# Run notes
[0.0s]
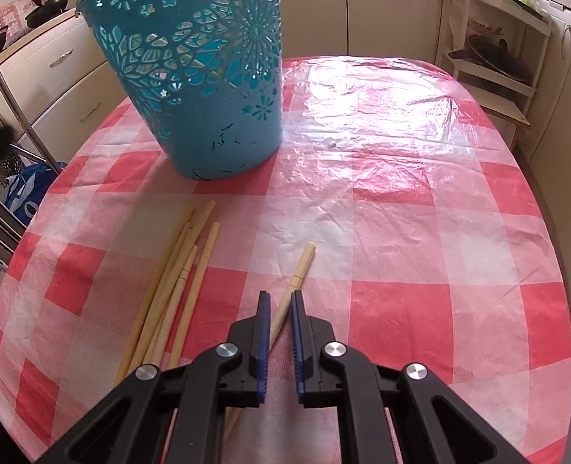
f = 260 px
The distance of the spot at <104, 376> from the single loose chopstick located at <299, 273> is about 13.4 cm.
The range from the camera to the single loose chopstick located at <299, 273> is 13.8 cm.
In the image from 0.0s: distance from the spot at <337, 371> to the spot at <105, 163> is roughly 28.3 cm
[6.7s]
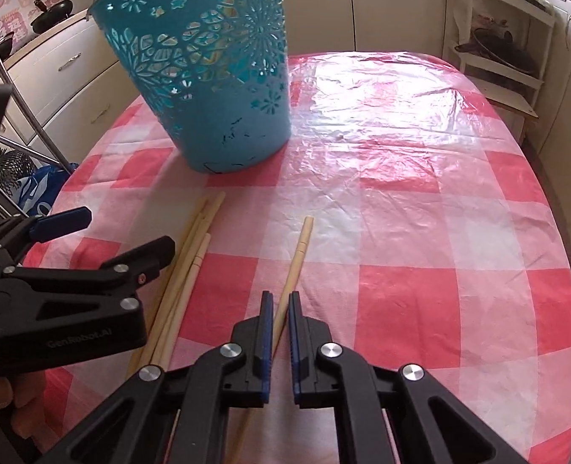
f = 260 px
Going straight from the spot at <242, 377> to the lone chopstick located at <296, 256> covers 8.3 cm.
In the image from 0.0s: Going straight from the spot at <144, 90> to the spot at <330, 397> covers 17.0 cm.
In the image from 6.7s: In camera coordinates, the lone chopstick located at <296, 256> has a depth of 14.6 cm.
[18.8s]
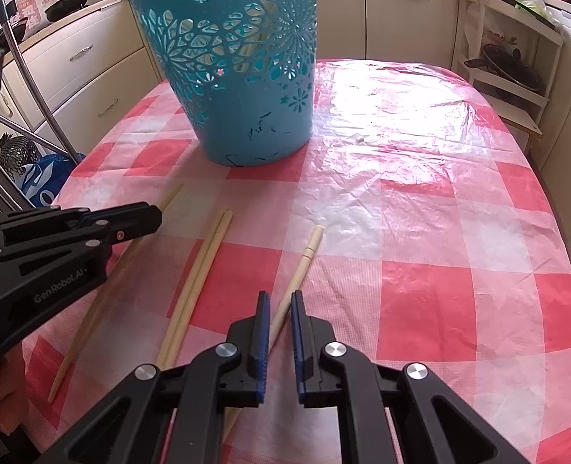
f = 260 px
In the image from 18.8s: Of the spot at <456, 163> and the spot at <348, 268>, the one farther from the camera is the spot at <456, 163>.
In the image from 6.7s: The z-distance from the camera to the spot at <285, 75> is 16.2 cm.
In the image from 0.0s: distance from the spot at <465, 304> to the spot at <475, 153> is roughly 14.1 cm
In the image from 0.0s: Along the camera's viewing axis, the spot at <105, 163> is 22.3 cm out.
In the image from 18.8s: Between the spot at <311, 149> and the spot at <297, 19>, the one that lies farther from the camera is the spot at <311, 149>.
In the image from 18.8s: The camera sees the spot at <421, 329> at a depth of 11.1 cm.
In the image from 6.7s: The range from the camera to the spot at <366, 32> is 77.4 cm.
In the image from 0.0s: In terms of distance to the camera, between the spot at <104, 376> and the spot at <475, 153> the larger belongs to the spot at <475, 153>.
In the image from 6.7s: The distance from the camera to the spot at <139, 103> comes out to 31.5 cm.
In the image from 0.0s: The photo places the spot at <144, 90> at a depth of 11.8 cm.
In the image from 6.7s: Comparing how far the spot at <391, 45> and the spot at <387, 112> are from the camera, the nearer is the spot at <387, 112>.
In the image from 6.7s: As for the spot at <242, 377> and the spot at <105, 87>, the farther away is the spot at <105, 87>.
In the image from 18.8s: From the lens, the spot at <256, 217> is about 16.7 cm away.
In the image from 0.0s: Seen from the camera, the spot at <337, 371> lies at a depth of 7.2 cm.
